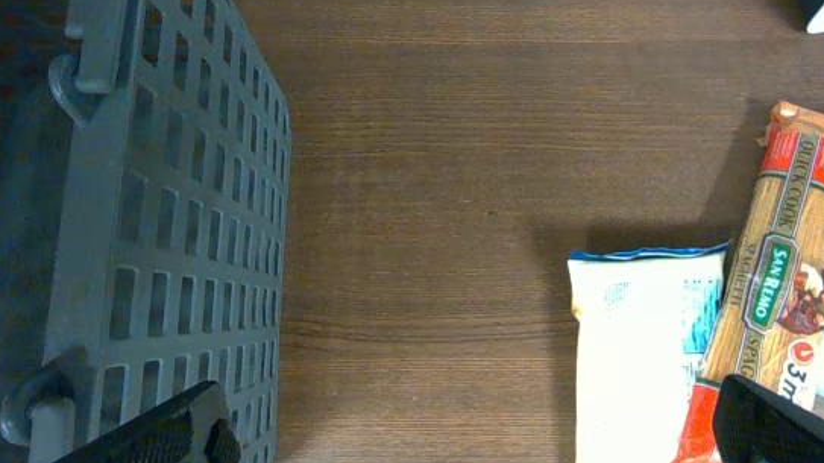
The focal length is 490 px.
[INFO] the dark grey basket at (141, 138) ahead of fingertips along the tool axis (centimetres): 12.4
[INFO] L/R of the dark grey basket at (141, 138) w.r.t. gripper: left
